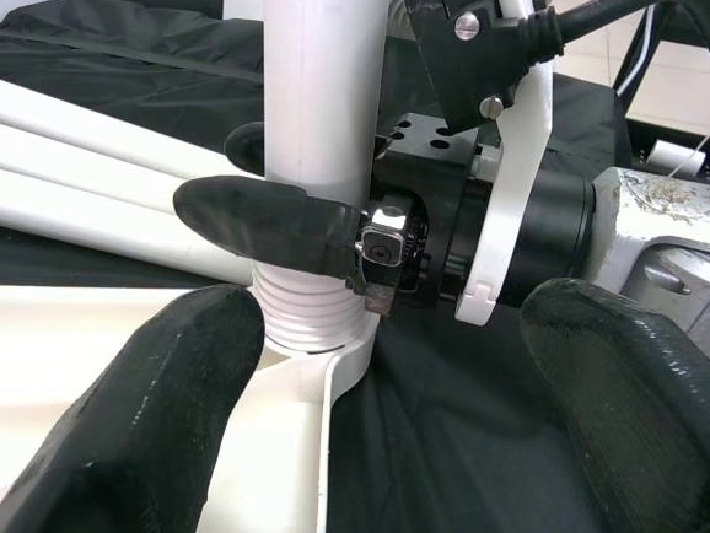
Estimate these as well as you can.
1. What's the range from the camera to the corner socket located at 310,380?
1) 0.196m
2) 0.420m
1
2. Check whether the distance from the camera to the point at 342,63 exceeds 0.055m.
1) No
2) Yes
2
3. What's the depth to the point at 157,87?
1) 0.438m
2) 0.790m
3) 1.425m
1
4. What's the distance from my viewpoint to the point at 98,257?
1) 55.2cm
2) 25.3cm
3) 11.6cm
2
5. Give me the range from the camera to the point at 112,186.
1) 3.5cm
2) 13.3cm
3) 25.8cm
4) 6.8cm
3
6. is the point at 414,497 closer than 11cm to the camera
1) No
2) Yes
1
